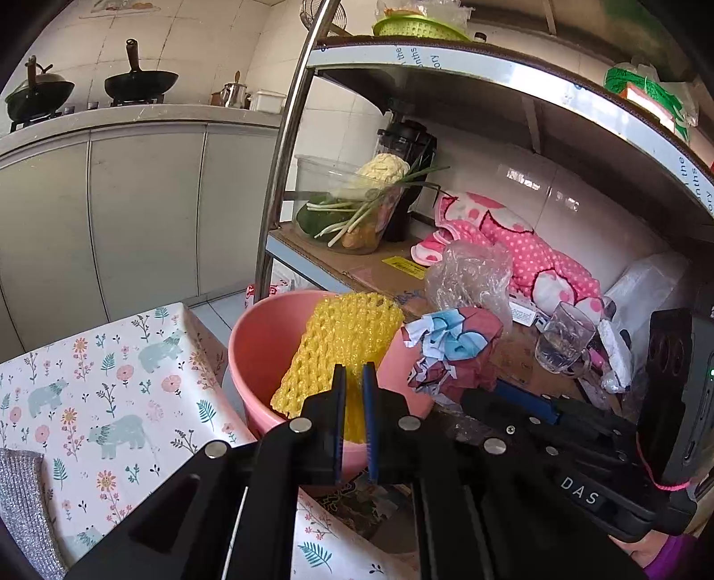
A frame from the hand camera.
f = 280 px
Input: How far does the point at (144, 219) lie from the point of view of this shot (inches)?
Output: The depth is 25.7 in.
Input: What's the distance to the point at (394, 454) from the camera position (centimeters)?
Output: Close to 7.0 cm.
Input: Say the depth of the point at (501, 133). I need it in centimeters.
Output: It's about 51.8 cm away.
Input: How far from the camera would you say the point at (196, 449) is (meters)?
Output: About 0.182 m.
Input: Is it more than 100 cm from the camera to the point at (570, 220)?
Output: nope
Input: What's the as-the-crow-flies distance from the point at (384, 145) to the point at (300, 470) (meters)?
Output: 0.676 m
